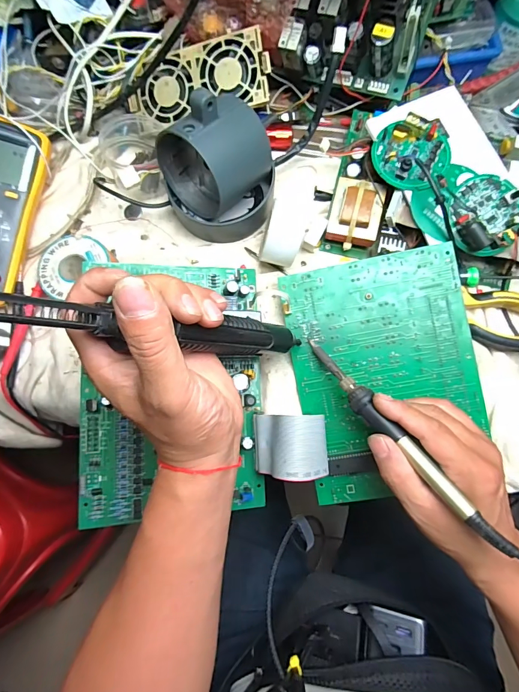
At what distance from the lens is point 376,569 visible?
460 mm

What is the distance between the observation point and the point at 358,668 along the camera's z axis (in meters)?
0.303

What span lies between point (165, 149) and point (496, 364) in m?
0.366

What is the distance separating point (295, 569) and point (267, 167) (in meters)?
0.471

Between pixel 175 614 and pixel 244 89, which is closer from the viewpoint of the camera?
pixel 175 614

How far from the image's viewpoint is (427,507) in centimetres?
27.0

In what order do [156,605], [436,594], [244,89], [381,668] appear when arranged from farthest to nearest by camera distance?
[436,594] → [244,89] → [381,668] → [156,605]

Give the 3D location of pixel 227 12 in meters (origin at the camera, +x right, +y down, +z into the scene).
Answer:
(-0.030, -0.322, 0.358)

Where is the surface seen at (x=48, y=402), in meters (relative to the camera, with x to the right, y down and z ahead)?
(-0.205, 0.055, 0.361)

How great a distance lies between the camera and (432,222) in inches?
13.41

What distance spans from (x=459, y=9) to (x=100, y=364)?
0.457m

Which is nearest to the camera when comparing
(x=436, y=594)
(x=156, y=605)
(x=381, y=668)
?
(x=156, y=605)

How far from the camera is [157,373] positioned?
0.179 m

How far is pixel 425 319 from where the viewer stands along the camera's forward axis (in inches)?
13.22

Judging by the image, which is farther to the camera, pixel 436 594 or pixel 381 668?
pixel 436 594

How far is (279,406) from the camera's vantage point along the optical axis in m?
0.357

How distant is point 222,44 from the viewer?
0.356 metres

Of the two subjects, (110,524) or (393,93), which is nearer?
(110,524)

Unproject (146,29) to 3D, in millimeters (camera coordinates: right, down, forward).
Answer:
(-118, -331, 387)

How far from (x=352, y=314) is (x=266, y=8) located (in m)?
0.288

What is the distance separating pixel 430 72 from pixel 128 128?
0.320 meters

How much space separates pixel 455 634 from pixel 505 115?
57.3 centimetres

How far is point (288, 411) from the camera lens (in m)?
0.357
